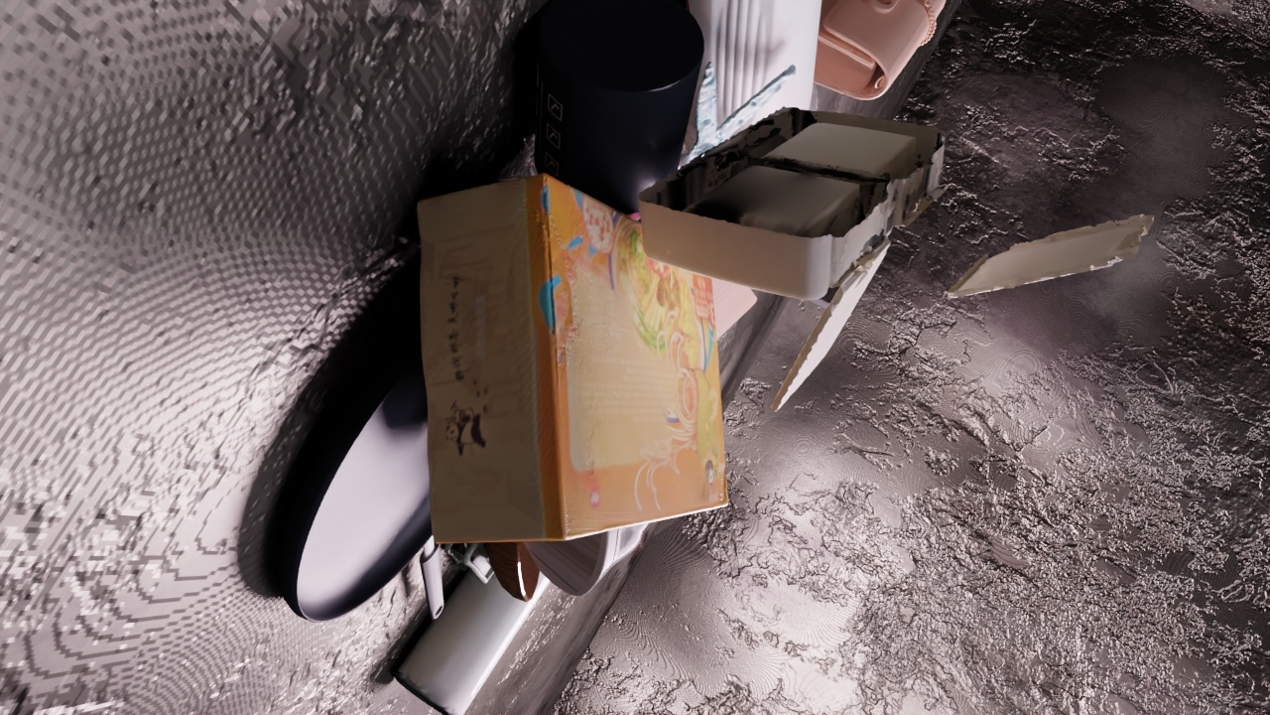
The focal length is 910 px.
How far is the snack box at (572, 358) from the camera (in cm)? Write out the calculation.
Edge pixels: (544, 174), (544, 540)
Actual size ≈ 17.9 cm
Apparent size = 540 − 174 = 366 px
Distance from the camera = focal length × actual size ÷ apparent size = 910 × 17.9 ÷ 366 = 44.5 cm
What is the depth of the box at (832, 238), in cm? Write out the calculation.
Edge pixels: (642, 196), (1151, 222)
Actual size ≈ 23.6 cm
Apparent size = √((1151 − 642)² + (222 − 196)²) = 510 px
Distance from the camera = focal length × actual size ÷ apparent size = 910 × 23.6 ÷ 510 = 42.1 cm
